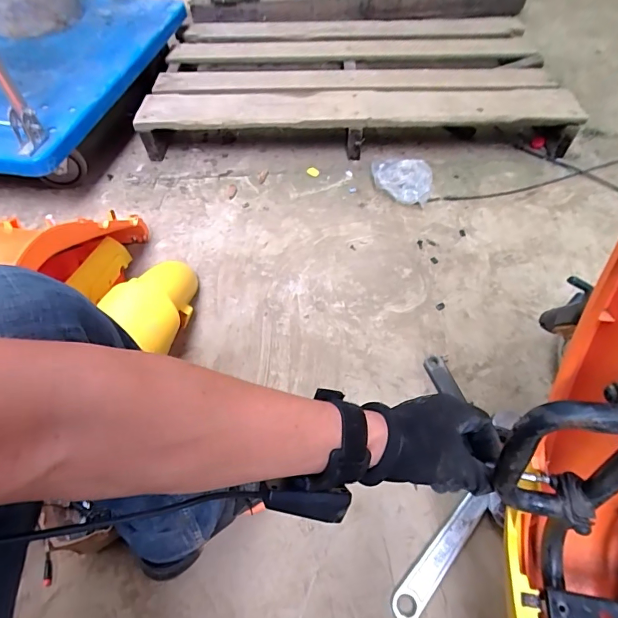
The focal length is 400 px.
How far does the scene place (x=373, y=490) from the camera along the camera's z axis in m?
0.61

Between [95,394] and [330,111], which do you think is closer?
[95,394]

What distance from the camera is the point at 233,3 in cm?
141.8

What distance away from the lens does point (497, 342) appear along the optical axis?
0.77 meters

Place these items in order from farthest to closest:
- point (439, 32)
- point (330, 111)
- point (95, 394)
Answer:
point (439, 32), point (330, 111), point (95, 394)

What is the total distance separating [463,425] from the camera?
0.34m

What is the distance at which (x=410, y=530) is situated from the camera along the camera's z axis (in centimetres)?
58.5

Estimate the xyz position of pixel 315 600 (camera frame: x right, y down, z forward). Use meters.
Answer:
(0.009, 0.393, 0.541)

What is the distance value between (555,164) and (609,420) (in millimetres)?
1023

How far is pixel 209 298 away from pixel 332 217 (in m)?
0.35

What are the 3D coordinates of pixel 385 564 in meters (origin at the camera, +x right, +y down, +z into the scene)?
(0.107, 0.358, 0.561)

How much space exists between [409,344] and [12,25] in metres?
1.40

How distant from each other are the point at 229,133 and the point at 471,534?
106.6 cm

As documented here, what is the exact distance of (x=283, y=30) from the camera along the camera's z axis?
1.23 metres

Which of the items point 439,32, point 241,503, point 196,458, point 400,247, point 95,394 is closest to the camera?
point 95,394

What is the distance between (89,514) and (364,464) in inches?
20.00

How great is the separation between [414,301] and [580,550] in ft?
1.59

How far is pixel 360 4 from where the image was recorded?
1.47m

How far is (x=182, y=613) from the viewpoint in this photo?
0.54 meters

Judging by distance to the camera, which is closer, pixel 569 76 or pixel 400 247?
pixel 400 247

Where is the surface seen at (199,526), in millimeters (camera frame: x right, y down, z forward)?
(-132, 261, 481)

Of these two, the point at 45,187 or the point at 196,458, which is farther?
the point at 45,187

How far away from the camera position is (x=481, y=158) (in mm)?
1069
